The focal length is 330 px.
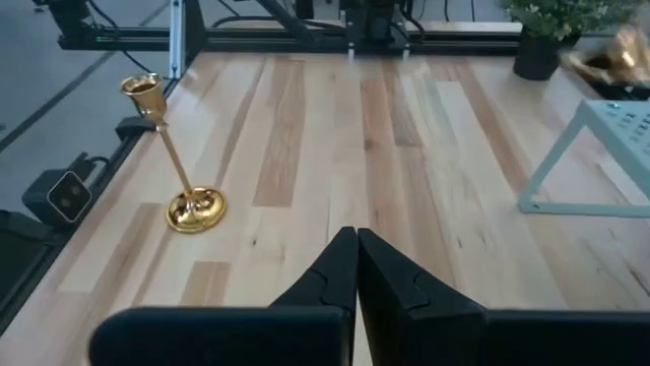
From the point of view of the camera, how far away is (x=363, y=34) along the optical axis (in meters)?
0.639

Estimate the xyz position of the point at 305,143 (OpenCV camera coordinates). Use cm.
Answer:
(-2.7, -5.5, 44.9)

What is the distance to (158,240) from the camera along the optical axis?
33.9 cm

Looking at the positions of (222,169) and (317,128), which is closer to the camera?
(222,169)

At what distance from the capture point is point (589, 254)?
326mm

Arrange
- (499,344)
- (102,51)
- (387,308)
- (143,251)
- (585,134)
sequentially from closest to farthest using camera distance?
(499,344), (387,308), (143,251), (585,134), (102,51)

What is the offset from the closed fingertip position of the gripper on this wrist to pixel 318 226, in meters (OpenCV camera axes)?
(-0.017, 0.026, 0.243)

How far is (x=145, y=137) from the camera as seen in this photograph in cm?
45.8

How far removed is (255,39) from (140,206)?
0.425 meters

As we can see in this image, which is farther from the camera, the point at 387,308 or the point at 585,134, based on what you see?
the point at 585,134

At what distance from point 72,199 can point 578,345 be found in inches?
16.64

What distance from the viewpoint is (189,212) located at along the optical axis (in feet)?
1.167

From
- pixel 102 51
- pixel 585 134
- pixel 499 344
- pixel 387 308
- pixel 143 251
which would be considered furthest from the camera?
pixel 102 51

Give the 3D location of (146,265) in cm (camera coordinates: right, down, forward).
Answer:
(-17.3, 7.9, 31.9)

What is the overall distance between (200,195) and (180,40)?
1.184ft

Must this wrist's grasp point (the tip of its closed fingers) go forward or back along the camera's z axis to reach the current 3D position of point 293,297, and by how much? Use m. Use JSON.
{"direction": "back", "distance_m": 0.046}

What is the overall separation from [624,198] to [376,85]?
363 millimetres

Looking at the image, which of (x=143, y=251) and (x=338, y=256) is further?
(x=143, y=251)

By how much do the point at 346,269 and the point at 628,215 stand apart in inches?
17.09

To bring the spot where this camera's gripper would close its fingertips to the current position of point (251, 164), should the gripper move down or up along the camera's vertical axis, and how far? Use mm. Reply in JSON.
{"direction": "up", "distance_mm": 44}

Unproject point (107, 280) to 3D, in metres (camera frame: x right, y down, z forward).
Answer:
(-0.205, 0.090, 0.308)

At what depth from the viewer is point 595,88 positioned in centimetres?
54.8

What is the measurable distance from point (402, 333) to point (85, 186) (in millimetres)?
433

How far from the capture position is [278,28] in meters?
0.673

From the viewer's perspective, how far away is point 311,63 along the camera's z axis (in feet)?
2.014

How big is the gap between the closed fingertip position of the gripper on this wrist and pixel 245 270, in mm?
232

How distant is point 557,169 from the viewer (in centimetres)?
41.2
